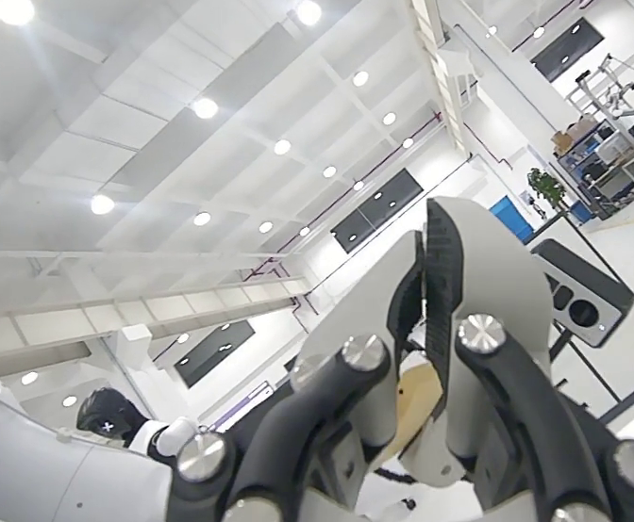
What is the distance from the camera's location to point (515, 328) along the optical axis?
0.088 m

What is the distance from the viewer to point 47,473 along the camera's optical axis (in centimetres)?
50.3

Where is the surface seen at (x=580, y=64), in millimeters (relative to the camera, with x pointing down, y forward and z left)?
(-2846, 5680, -3790)

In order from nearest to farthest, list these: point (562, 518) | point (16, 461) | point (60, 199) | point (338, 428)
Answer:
point (562, 518), point (338, 428), point (16, 461), point (60, 199)

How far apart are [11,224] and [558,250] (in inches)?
196.94

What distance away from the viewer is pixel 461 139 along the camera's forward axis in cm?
610.3

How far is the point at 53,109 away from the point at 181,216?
2.058 meters

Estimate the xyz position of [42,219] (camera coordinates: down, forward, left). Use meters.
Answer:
(-0.404, 4.517, 2.474)

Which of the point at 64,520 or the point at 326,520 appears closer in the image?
the point at 326,520

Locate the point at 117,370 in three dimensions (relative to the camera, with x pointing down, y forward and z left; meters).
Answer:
(1.338, 6.153, 2.419)

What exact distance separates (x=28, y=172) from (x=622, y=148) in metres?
6.572

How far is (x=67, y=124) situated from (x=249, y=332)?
3.700 metres

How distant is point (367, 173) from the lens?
21.628 ft

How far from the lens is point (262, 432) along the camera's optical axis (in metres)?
0.076

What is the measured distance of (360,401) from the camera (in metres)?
0.080

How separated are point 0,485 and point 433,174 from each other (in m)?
6.283

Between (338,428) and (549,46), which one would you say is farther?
(549,46)

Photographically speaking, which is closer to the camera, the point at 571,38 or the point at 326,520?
the point at 326,520

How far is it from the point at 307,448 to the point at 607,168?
6.756 m

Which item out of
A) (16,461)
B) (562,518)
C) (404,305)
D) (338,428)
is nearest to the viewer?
(562,518)

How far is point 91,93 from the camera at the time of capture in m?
3.612

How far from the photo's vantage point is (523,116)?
510.8 centimetres

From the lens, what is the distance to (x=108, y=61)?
3565 mm
